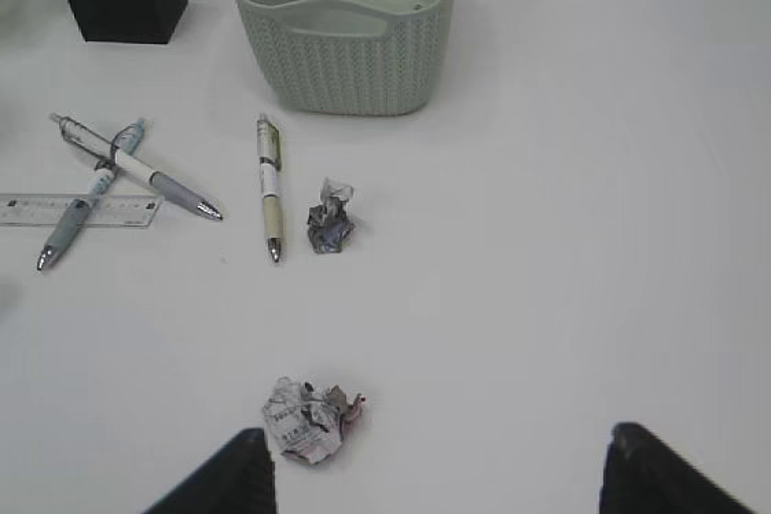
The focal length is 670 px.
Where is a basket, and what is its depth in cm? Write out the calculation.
Location: (331, 55)
Edge pixels: (257, 57), (443, 57)
Size in the image = 443 - 257 = 186 px
Physical size ~ 13.4 cm
Distance = focal length * physical size / size in the image = 670 * 13.4 / 186 = 48.3 cm
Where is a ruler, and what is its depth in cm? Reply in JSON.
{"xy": [117, 212], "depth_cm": 44.4}
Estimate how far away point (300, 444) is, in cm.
34.9
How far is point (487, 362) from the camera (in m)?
0.393
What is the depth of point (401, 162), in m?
0.496
